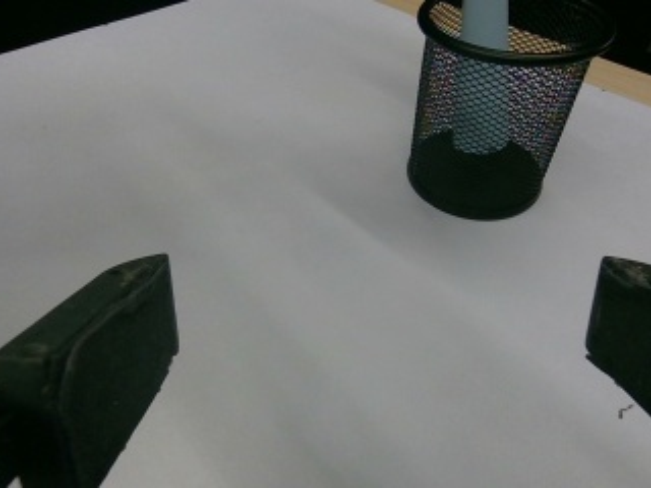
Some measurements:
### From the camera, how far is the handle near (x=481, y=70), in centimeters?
18.9

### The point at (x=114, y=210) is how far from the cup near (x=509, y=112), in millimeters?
227

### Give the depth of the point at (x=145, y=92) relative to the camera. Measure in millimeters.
363

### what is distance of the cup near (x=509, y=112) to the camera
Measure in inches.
7.9

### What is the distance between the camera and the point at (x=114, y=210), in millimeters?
271

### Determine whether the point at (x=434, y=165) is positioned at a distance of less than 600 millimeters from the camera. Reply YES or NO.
YES

